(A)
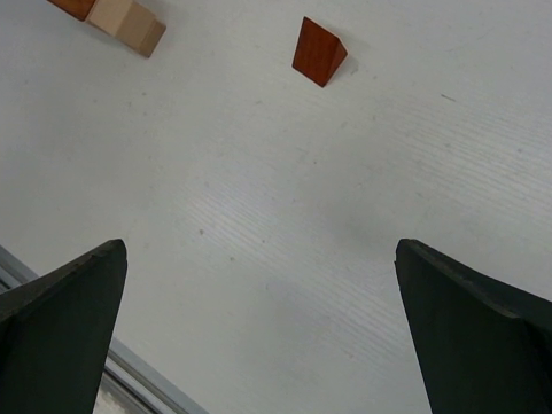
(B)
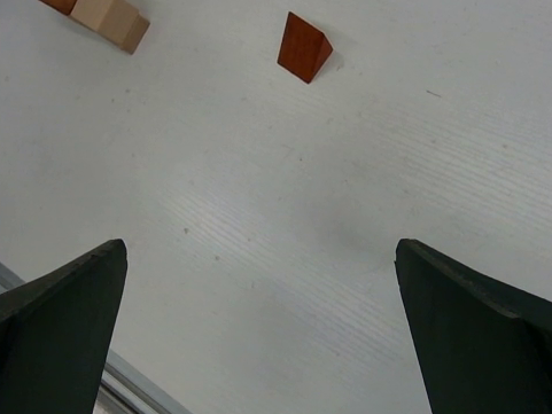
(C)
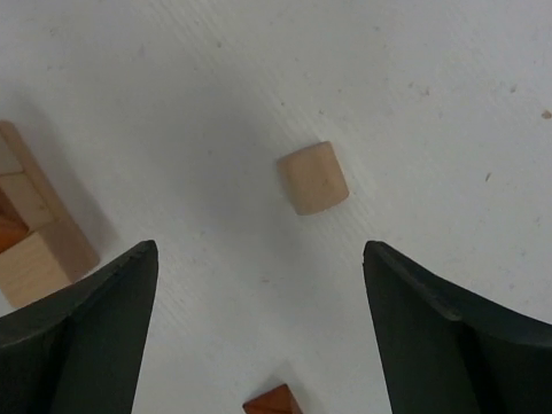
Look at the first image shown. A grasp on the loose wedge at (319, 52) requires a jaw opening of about 3 cm.
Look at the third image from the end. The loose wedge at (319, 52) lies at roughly 29 cm from the camera.
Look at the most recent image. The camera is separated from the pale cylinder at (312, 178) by 23 cm.
